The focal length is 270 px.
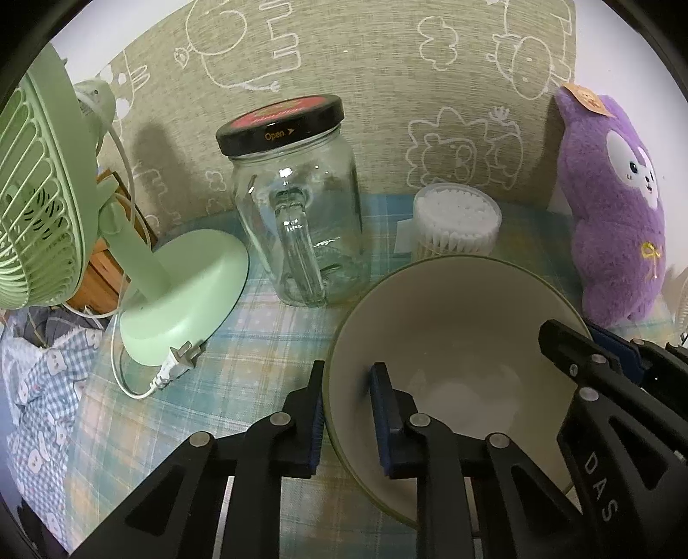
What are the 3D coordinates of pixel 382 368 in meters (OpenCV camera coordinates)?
(0.015, 0.029, 0.107)

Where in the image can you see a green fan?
(51, 206)

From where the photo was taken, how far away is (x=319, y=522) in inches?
4.44

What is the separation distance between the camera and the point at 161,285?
212 mm

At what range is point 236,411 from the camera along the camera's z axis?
0.162 meters

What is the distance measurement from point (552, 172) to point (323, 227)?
0.883 feet

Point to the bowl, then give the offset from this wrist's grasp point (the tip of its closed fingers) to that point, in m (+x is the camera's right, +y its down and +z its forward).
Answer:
(452, 344), offset (0.059, -0.010, 0.009)

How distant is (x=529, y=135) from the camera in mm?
178

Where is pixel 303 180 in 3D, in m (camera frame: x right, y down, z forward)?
(-0.021, -0.058, 0.118)

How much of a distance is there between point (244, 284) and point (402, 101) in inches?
8.79

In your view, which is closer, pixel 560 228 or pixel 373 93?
pixel 373 93

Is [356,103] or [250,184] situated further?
[356,103]

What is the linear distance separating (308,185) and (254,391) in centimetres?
13.8

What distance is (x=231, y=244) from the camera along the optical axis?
25.0 centimetres

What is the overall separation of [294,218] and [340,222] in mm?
28

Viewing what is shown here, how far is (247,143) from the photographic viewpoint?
10.2 centimetres

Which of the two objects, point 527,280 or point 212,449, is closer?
point 212,449

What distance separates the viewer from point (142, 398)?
0.561ft

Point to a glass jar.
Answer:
[297,206]

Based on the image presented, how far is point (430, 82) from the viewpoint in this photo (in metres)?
0.163

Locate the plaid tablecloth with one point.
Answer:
(257, 344)
